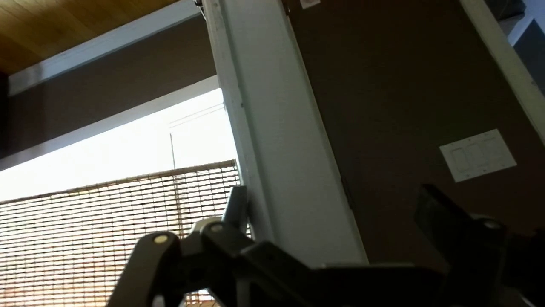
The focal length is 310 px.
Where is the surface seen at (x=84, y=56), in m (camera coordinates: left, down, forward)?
(0.955, -0.496, 1.569)

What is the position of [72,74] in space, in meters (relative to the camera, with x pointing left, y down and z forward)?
(1.039, -0.417, 1.604)

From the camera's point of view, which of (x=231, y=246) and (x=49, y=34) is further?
(x=49, y=34)

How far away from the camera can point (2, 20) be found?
132.4cm

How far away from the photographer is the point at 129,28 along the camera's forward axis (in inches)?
58.68

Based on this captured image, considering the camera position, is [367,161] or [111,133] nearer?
[367,161]

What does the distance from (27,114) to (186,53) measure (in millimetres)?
980

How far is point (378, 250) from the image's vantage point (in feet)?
2.784

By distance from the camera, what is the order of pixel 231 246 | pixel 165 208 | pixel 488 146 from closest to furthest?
pixel 231 246 → pixel 488 146 → pixel 165 208

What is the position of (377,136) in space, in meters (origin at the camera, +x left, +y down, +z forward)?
(-0.307, -0.057, 0.932)

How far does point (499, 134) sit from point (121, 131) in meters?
1.470

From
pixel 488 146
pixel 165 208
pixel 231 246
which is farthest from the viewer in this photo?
pixel 165 208

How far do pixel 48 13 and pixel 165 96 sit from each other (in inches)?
23.62

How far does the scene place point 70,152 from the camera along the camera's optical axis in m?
1.619

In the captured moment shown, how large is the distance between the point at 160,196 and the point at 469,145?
1.194m

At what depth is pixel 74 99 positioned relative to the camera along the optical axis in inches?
61.55

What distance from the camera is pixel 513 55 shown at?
87.5 cm

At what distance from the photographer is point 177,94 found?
1355 mm

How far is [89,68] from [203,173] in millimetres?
848

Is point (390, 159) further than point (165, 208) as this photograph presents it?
No

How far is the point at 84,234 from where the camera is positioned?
59.49 inches

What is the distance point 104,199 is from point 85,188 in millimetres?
124

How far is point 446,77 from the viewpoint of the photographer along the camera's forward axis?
0.922m
